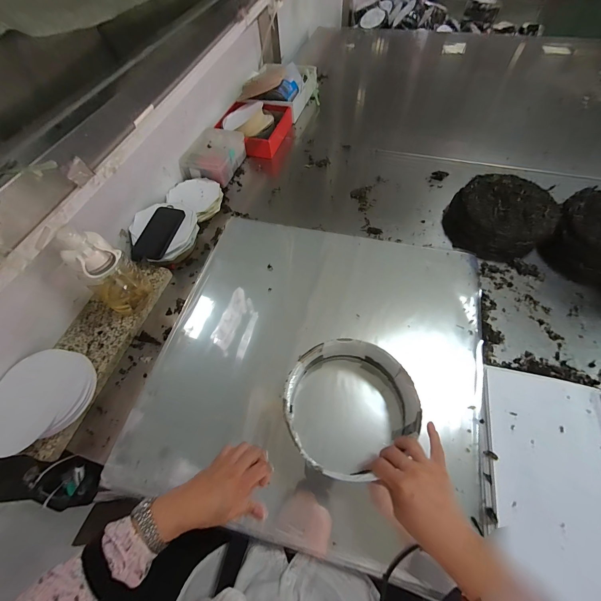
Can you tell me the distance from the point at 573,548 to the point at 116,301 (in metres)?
0.864

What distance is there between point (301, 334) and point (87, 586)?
1.505ft

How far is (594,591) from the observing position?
38.5 centimetres

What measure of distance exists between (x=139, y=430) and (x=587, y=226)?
1001mm

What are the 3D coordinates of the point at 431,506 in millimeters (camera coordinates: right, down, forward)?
(152, 239, 330)

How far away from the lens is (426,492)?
1.112ft

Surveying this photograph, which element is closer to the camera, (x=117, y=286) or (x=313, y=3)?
(x=117, y=286)

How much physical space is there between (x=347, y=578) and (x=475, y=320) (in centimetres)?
50.4

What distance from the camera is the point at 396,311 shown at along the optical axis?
23.60 inches

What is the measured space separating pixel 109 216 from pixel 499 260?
2.958 feet

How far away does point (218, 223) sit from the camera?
0.769m

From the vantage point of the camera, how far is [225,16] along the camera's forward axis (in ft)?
2.725

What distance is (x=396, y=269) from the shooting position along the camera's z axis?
0.647m

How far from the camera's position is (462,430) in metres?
0.490

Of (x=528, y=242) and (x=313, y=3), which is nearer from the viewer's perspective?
(x=528, y=242)

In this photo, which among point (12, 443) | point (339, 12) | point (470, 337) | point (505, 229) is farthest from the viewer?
point (339, 12)

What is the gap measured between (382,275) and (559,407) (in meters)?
0.382

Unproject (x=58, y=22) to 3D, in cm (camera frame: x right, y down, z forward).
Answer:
(-45.4, -52.2, 53.4)

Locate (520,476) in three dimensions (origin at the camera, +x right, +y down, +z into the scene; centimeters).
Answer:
(34.5, 27.6, 44.5)

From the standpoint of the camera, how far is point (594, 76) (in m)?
1.148

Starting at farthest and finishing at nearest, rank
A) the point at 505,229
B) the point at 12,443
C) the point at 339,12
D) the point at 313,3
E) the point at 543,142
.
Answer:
the point at 339,12, the point at 313,3, the point at 543,142, the point at 505,229, the point at 12,443

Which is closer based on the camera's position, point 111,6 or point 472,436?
point 472,436

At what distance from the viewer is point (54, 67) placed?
65.3 cm
